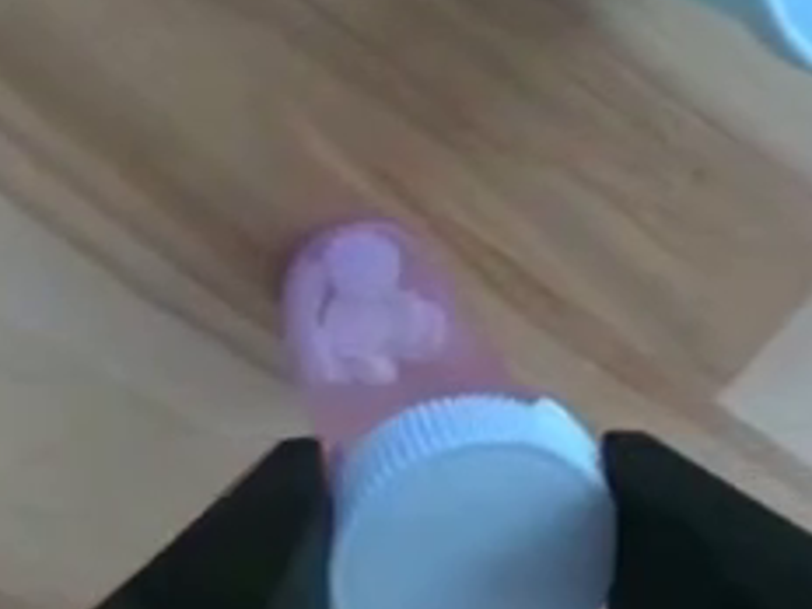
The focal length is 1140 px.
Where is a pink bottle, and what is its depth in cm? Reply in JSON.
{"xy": [470, 565], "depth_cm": 9.5}
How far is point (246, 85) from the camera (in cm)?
14.4
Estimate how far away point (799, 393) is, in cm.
17.5
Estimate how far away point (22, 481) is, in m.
0.162
